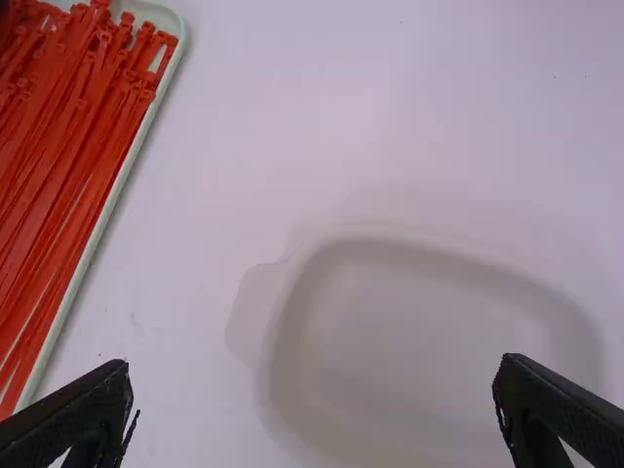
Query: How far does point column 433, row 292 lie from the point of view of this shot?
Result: 10 inches
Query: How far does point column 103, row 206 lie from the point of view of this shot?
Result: 11 inches
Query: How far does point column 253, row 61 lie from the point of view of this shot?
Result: 12 inches
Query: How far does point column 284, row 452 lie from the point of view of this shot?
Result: 10 inches
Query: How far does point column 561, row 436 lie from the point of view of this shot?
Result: 3 inches
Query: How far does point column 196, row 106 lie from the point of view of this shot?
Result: 12 inches
